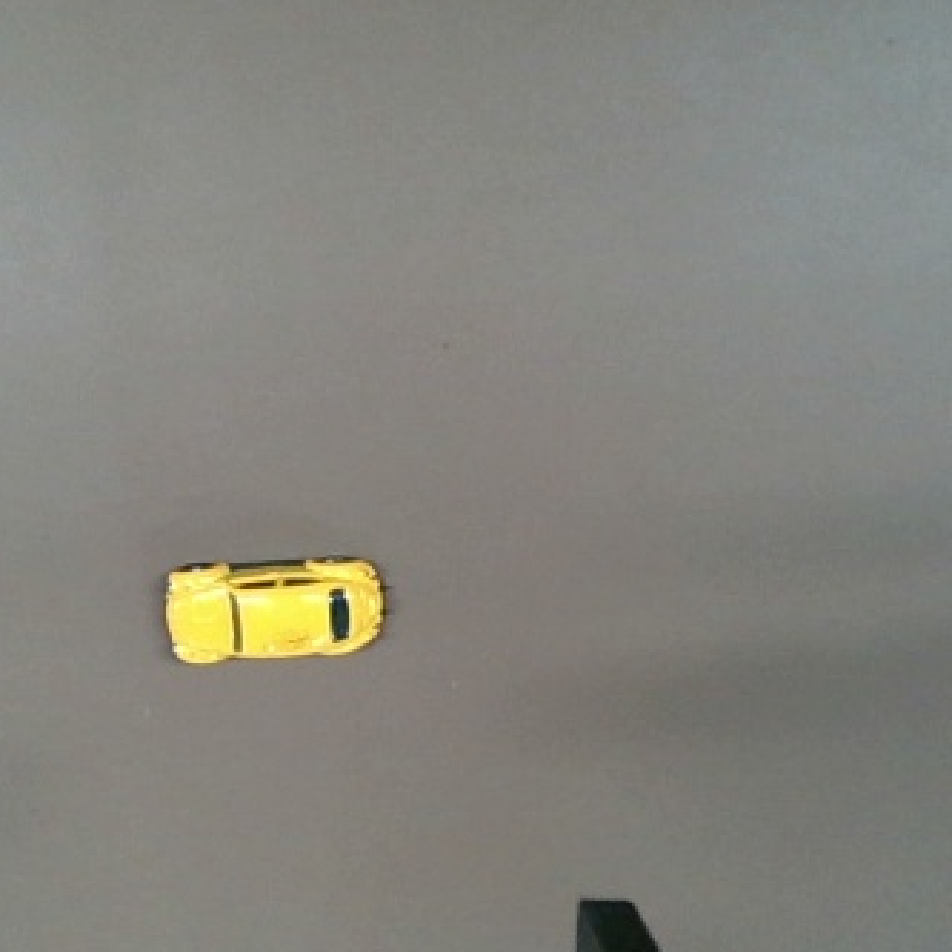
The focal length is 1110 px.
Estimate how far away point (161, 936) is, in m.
0.591
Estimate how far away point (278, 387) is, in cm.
53.9
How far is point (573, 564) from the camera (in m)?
0.548
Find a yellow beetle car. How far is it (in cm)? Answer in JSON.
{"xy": [227, 607], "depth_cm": 52.7}
